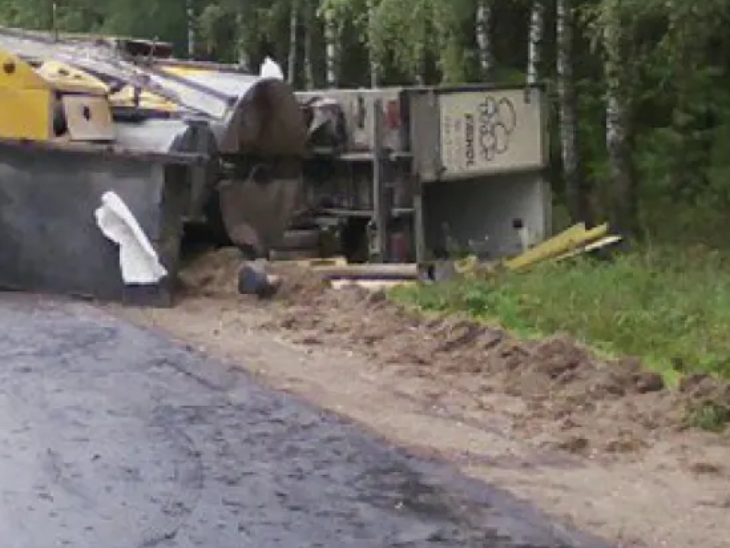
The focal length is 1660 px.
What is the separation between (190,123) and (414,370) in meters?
5.82

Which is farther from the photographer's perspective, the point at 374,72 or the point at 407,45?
the point at 374,72

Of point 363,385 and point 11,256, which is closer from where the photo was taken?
point 363,385

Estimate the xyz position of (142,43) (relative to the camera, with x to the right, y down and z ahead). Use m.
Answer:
(-2.83, -2.94, 20.98)

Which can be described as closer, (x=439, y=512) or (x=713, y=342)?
(x=439, y=512)

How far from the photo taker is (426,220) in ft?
60.7

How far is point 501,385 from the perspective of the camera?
11.1 m

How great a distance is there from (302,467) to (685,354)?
14.1ft

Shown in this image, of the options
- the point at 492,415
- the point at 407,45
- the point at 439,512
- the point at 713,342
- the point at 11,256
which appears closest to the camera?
the point at 439,512

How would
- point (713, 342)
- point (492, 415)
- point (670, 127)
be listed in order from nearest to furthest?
1. point (492, 415)
2. point (713, 342)
3. point (670, 127)

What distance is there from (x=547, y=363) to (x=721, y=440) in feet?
7.23

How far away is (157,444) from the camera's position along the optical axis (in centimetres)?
873

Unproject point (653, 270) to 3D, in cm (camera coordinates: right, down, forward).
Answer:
(287, -3, 1652)

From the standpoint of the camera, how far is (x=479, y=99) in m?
18.0

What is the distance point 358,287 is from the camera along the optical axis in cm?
1508

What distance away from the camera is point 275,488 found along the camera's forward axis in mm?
7830

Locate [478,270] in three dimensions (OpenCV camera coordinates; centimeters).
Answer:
(114, -3, 1678)

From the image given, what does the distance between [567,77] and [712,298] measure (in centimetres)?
805

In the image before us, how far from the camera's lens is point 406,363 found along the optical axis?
11.9 m

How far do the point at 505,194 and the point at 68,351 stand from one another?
8445mm

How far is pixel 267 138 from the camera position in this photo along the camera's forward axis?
55.3 ft

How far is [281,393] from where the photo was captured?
1048 cm

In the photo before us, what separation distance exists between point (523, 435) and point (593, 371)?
1658 millimetres
